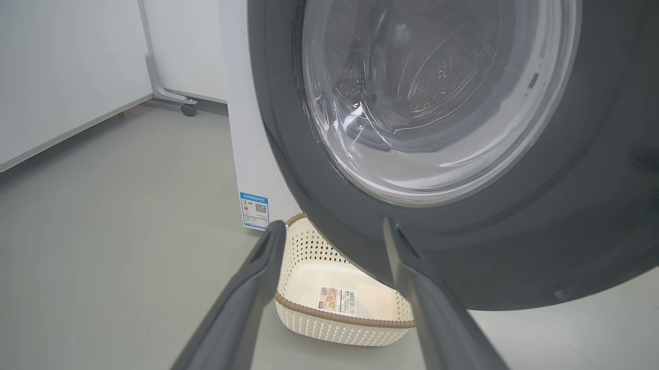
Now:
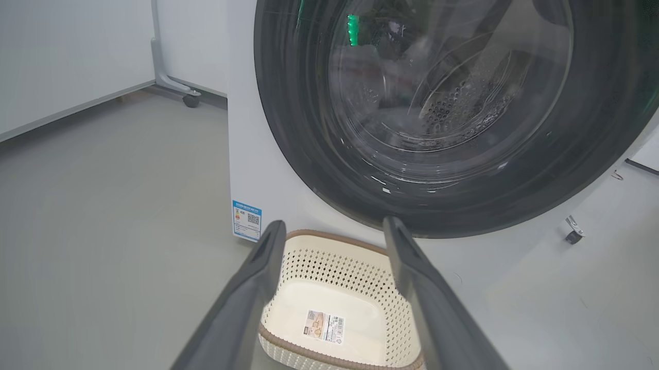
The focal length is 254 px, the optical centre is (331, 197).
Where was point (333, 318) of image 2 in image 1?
[345, 292]
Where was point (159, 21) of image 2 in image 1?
[150, 37]
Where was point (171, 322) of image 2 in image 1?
[196, 306]
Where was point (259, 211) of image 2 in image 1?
[266, 200]
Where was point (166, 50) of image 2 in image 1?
[159, 64]
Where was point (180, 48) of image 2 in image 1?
[174, 61]
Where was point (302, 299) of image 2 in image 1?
[314, 278]
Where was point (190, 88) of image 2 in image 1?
[187, 98]
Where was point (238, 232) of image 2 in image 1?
[247, 223]
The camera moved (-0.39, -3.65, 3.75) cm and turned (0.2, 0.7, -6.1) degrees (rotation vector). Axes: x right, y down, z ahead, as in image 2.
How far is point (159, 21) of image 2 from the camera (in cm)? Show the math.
Match in image 1: (150, 37)
Lens distortion: too large to triangulate
Estimated depth ≈ 88.5 cm
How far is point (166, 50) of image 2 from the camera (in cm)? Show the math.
Match in image 1: (159, 64)
Lens distortion: too large to triangulate
Estimated depth ≈ 94.1 cm
